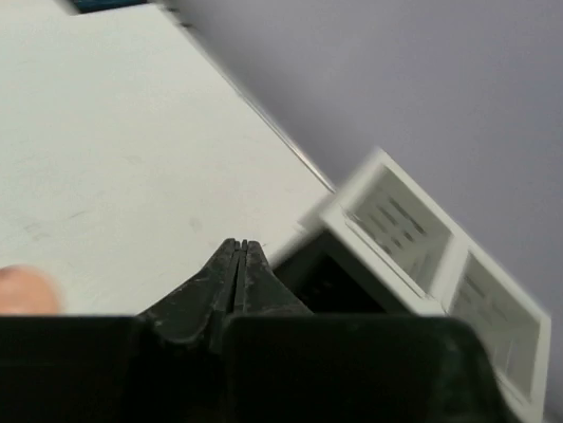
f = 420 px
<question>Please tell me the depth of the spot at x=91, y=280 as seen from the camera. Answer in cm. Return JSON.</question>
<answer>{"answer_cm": 29.1}</answer>
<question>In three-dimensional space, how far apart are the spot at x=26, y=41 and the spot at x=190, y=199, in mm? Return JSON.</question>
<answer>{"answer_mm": 211}</answer>
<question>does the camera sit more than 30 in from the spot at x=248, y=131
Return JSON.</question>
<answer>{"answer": false}</answer>
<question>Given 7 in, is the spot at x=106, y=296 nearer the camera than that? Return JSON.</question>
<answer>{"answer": false}</answer>
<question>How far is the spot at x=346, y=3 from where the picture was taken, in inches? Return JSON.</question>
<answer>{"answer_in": 16.4}</answer>
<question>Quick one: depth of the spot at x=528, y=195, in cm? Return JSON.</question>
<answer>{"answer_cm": 41.4}</answer>
